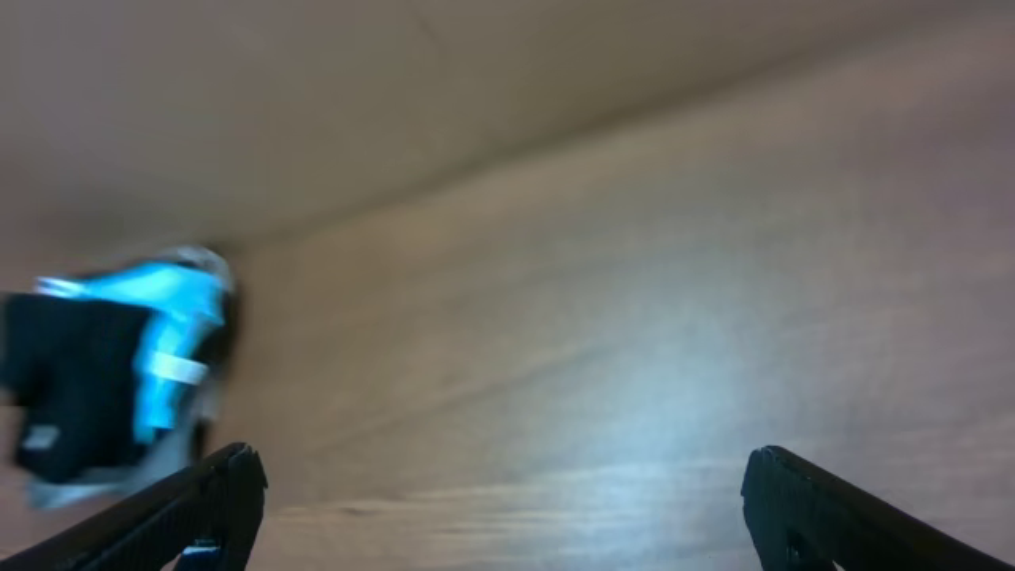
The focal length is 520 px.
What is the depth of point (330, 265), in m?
0.708
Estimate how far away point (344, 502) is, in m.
0.585
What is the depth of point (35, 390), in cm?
58.7
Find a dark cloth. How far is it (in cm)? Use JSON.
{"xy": [68, 378], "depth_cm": 57.6}
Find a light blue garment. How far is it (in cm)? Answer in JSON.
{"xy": [178, 291], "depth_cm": 64.2}
